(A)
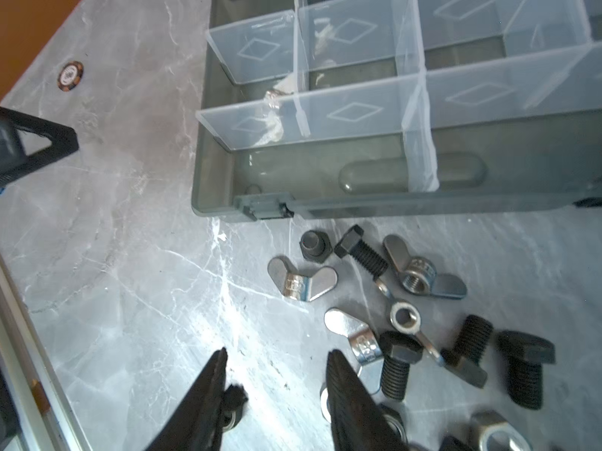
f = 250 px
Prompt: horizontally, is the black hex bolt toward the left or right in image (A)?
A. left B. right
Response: B

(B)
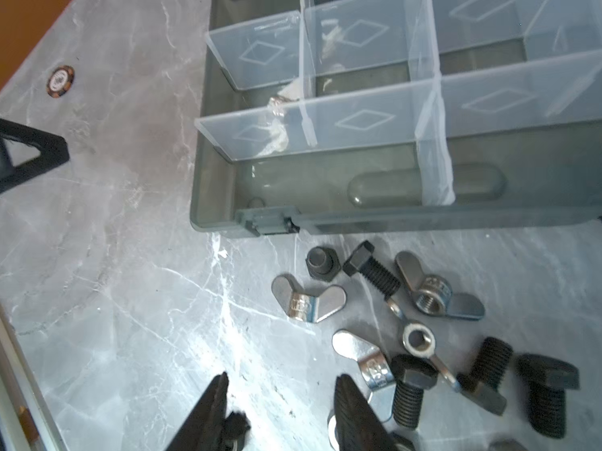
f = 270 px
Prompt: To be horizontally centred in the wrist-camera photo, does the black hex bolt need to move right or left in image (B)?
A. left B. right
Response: A

